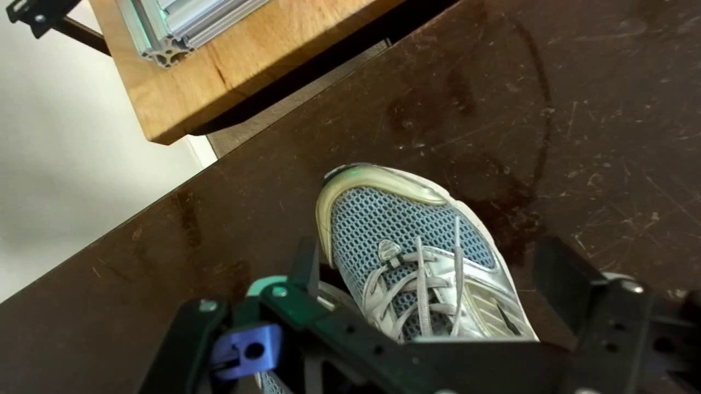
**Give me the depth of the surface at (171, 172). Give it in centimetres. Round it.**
105 centimetres

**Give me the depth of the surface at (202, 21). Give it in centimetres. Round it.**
35 centimetres

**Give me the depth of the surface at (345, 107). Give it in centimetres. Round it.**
33 centimetres

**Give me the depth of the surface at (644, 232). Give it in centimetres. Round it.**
27 centimetres

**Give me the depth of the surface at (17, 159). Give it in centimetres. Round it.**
67 centimetres

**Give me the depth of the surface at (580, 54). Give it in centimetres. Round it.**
29 centimetres

